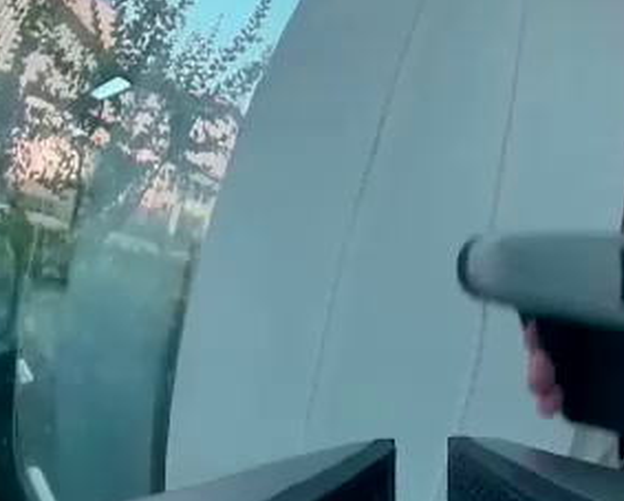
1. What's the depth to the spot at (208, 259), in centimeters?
36.8 cm
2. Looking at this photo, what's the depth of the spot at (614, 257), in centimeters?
8.0 cm
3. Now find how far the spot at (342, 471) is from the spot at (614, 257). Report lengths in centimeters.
10.8 cm
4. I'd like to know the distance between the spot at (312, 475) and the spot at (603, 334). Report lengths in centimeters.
14.0 cm
